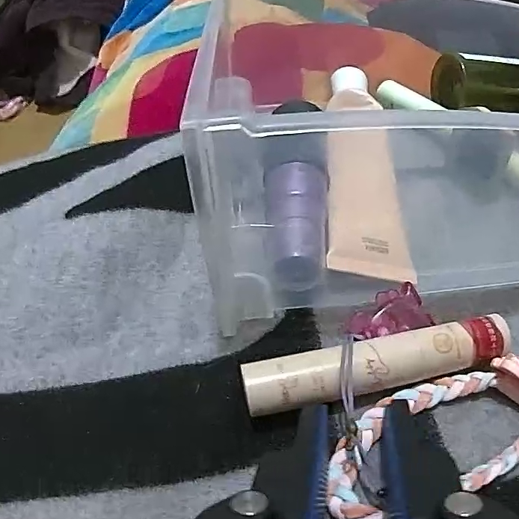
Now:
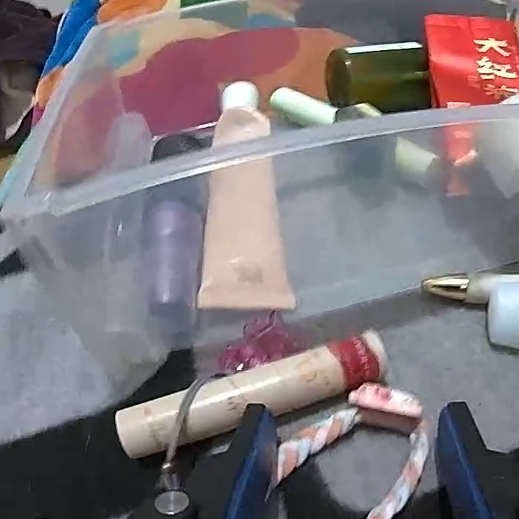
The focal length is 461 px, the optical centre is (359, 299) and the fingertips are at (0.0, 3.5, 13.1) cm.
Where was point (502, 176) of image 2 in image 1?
out of view
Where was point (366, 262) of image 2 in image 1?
[477, 253]
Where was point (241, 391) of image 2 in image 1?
[380, 355]
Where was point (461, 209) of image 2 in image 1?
out of view
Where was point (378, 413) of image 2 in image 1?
[517, 384]
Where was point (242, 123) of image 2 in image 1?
[358, 105]
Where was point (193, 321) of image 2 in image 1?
[317, 282]
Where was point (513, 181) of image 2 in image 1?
out of view
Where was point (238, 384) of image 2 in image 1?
[377, 348]
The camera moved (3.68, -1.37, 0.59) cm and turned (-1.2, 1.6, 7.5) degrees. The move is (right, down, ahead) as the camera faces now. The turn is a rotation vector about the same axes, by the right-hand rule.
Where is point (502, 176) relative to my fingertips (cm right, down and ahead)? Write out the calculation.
Same point in image 1: out of view, so can't triangulate
Depth by eye ≈ 13.5 cm
Right of the camera ≈ 4.5 cm
Down from the camera ≈ -3.8 cm
Offset = (right, down, depth) − fingertips = (4.5, -3.8, 13.5) − (0.0, 3.5, 13.1) = (4.5, -7.3, 0.4) cm
Between the fingers? no
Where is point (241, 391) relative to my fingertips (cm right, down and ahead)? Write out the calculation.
Same point in image 1: (380, 355)
Lens distortion: small
Corrected for the turn = (380, 355) rotated by (1.2, -1.6, -7.5) degrees = (374, 343)
Disparity in x = 374 − 241 = 133 px
Pixels from centre = 374 − 359 = 15 px
Depth = (focal length × move right − pixels from centre × move ahead) ÷ disparity = (461 × 3.68 − 15 × 0.59) ÷ 133 = (1696.48 − 8.85) ÷ 133 = 1687.63 ÷ 133 = 12.7 cm
Right of the camera ≈ -3.4 cm
Down from the camera ≈ 2.6 cm
Offset = (right, down, depth) − fingertips = (-3.4, 2.6, 12.7) − (0.0, 3.5, 13.1) = (-3.4, -0.9, -0.4) cm
Between the fingers? maybe
